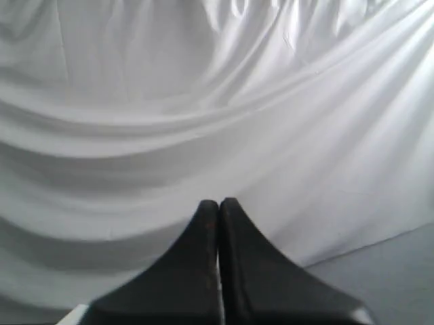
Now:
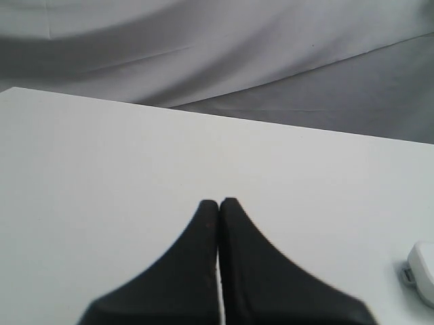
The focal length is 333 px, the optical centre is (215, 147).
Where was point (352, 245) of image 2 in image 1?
out of view
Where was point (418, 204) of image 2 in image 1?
out of view
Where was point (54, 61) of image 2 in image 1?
[111, 257]
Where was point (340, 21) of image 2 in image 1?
[360, 212]
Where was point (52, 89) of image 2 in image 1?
[107, 280]
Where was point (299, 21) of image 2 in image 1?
[322, 214]
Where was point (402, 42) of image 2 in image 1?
[424, 227]
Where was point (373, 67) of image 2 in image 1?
[403, 250]
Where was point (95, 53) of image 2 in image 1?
[146, 248]
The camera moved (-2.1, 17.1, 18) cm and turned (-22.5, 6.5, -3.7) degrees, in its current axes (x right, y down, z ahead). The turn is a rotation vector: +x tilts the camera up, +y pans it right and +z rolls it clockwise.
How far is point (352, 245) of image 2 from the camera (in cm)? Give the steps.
Same point in image 1: out of view, so can't triangulate
Estimated depth: about 41.4 cm
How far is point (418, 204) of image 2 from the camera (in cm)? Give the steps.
Same point in image 1: out of view, so can't triangulate
Estimated depth: about 49.7 cm
